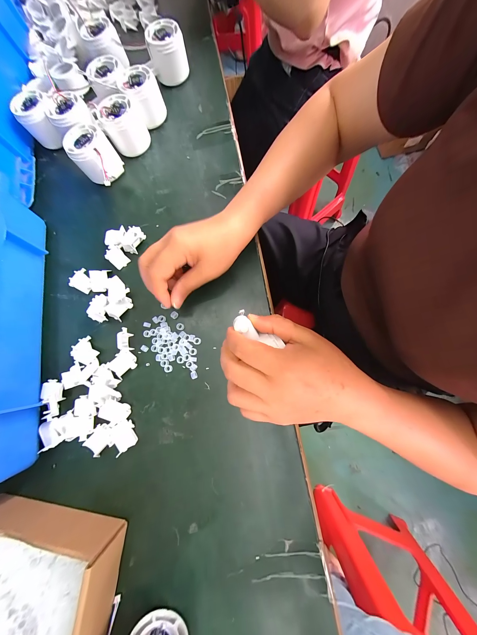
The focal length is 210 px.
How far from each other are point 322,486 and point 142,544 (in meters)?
0.887

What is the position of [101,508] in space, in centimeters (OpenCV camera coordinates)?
(-15.9, 22.1, 23.7)

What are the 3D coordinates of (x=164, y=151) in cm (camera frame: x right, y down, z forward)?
(-11.8, -26.7, 33.0)

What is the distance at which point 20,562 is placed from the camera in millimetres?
208

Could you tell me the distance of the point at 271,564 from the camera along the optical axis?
20.8 centimetres

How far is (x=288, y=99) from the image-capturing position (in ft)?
1.741

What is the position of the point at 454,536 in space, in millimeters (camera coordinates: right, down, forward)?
(846, 857, 804)

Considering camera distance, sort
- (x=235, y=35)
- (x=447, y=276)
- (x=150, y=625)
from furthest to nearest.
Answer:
(x=235, y=35), (x=150, y=625), (x=447, y=276)

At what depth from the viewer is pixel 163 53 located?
32.0 centimetres

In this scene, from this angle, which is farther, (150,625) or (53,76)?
(53,76)

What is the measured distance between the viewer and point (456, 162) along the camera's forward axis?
0.156 meters

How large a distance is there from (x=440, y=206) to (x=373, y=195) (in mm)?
1216

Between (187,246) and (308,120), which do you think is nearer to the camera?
(187,246)

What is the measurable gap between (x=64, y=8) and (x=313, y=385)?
0.786 meters

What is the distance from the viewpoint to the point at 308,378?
0.167 m

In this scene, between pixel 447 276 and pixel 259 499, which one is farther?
pixel 259 499

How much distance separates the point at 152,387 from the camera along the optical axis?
257 millimetres

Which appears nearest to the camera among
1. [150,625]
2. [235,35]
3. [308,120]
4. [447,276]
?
[447,276]

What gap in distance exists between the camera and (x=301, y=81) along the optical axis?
50.7 cm

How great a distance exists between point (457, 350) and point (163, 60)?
1.825 ft

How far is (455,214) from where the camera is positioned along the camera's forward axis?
0.533 ft

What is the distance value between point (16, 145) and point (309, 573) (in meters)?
0.671

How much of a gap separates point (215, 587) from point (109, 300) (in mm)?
339
